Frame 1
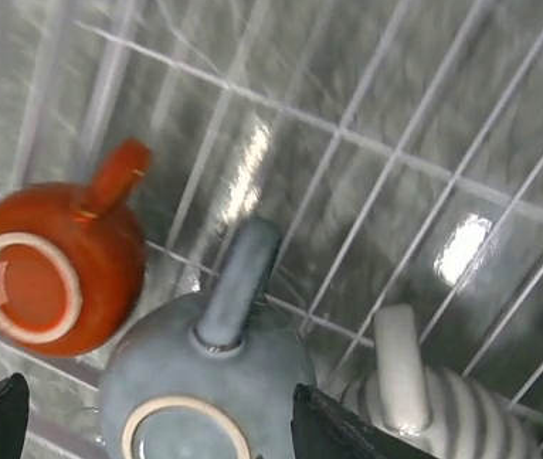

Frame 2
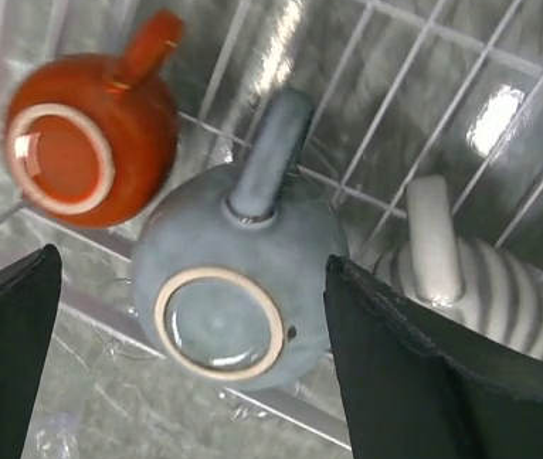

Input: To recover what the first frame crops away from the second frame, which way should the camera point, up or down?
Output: down
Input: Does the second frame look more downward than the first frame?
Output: yes
